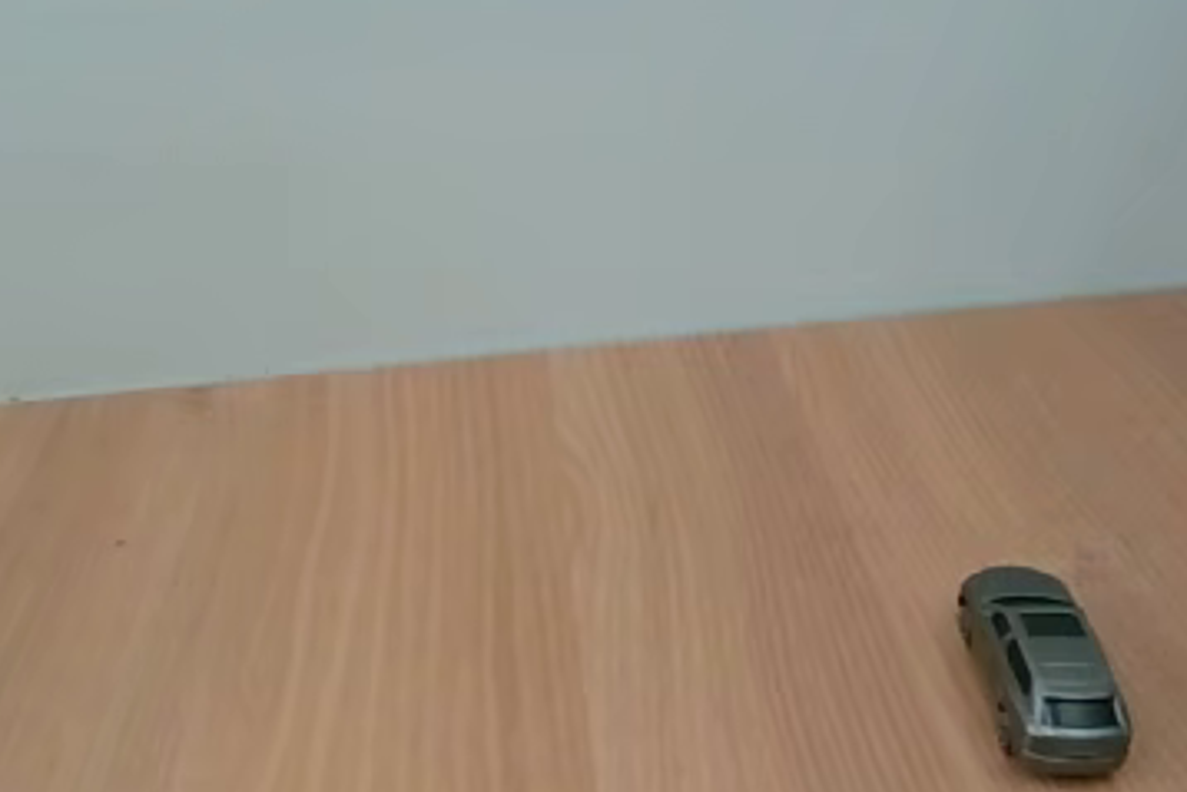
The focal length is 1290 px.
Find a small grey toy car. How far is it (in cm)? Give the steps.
Position in the image: (1046, 677)
Edge pixels: (988, 692), (1101, 652)
Span in pixels = sqrt((1101 - 988)^2 + (692 - 652)^2) = 120 px
Real span: about 2.7 cm
Distance = focal length * real span / span in pixels = 1290 * 2.7 / 120 = 29.0 cm
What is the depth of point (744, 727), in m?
0.315
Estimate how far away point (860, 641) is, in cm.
33.8
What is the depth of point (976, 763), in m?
0.299
